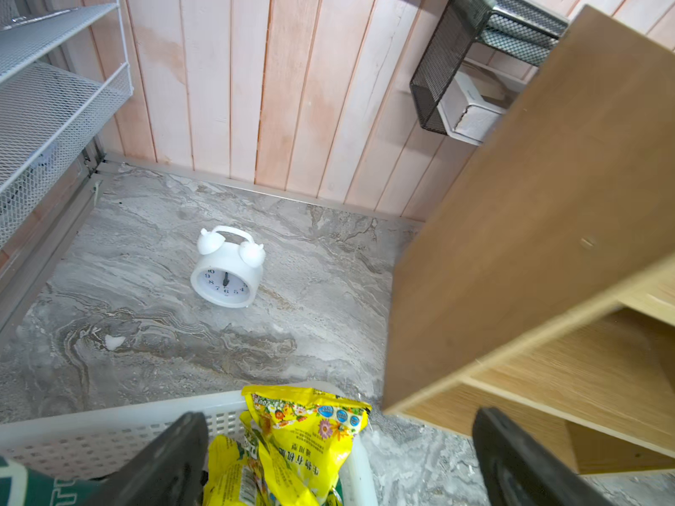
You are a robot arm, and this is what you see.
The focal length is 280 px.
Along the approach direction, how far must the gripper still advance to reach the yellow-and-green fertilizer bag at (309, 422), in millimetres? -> 106 millimetres
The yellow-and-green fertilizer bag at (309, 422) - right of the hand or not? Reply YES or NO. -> NO
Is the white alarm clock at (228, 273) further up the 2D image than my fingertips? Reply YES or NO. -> YES
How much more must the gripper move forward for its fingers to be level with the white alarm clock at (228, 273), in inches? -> 10.3 inches
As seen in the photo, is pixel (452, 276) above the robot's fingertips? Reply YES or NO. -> YES
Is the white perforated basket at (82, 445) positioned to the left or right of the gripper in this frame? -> Left
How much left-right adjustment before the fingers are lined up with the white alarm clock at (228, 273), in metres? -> 0.149 metres to the left
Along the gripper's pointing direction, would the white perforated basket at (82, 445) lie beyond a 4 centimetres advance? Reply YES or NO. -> YES
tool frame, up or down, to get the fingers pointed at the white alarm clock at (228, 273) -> Down
